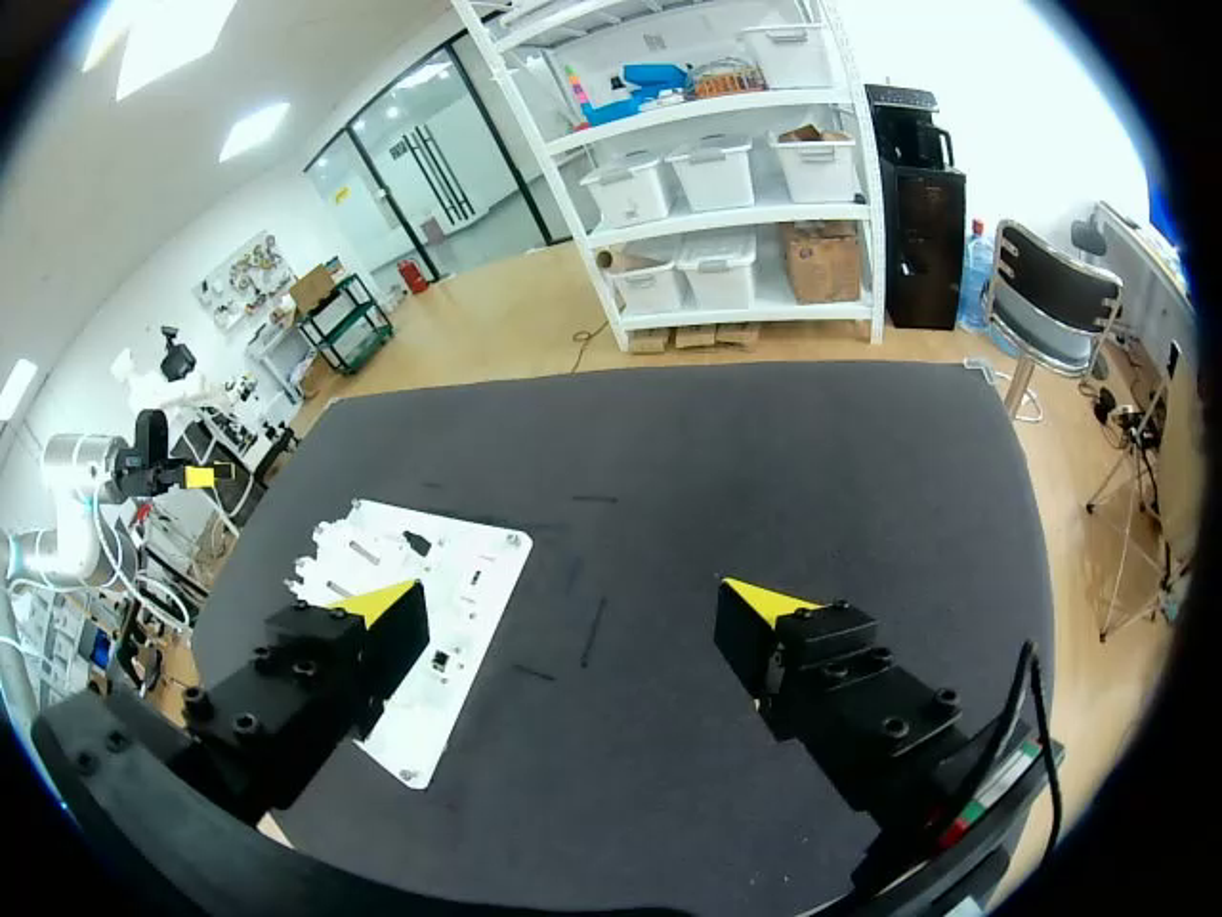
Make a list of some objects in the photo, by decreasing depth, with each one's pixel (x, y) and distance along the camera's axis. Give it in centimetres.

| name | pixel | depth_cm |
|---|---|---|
| red fire extinguisher | [411, 274] | 327.3 |
| cardboard box | [317, 373] | 307.5 |
| cardboard box | [317, 283] | 258.4 |
| cardboard box | [648, 341] | 162.3 |
| cardboard box | [701, 335] | 151.8 |
| white plastic bin | [659, 289] | 143.4 |
| cardboard box | [747, 335] | 140.5 |
| white plastic bin | [718, 266] | 126.0 |
| white plastic bin | [629, 190] | 114.7 |
| cardboard box | [823, 258] | 109.9 |
| white plastic bin | [713, 170] | 100.8 |
| white plastic bin | [816, 170] | 85.8 |
| white plastic board | [468, 574] | 34.7 |

